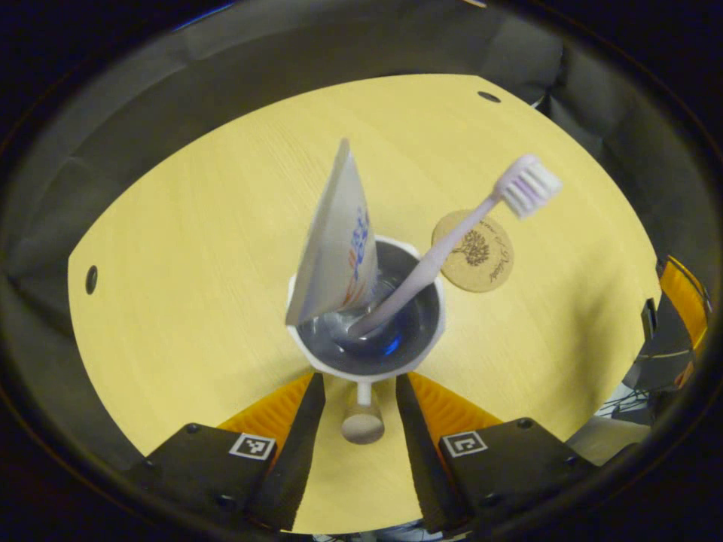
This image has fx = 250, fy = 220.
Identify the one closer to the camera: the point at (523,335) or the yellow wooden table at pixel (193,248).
point at (523,335)
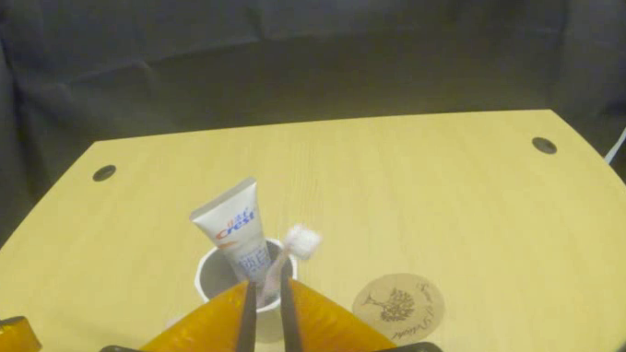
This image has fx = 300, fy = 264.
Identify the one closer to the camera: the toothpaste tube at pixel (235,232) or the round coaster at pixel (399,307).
toothpaste tube
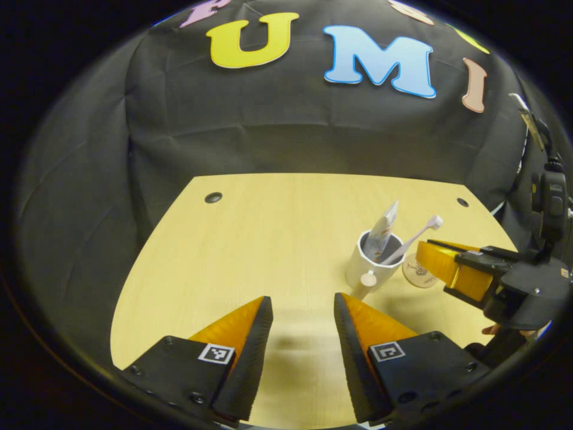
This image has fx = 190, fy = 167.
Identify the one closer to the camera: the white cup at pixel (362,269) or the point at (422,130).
white cup at pixel (362,269)
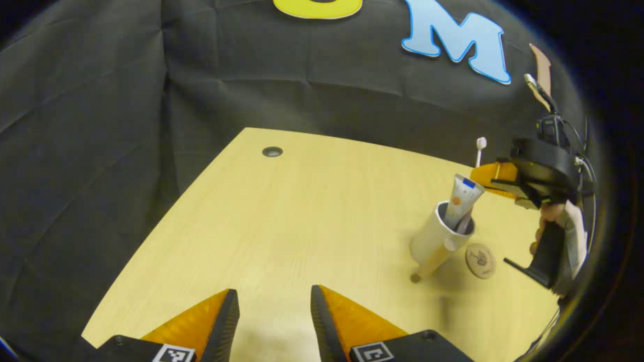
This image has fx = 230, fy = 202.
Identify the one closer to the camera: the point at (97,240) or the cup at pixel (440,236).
cup at pixel (440,236)
